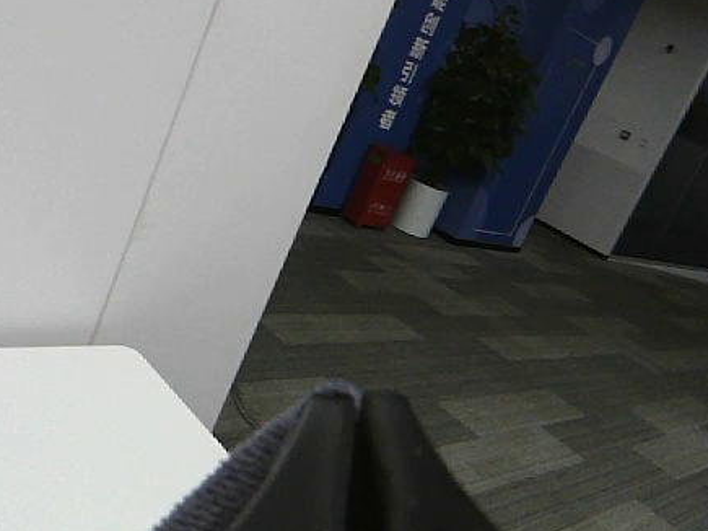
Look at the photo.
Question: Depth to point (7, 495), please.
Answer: Around 90.8 cm

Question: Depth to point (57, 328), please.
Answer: Around 126.7 cm

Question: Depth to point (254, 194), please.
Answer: Around 144.2 cm

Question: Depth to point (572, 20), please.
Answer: Around 614.9 cm

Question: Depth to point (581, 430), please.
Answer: Around 362.0 cm

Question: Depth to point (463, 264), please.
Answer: Around 557.3 cm

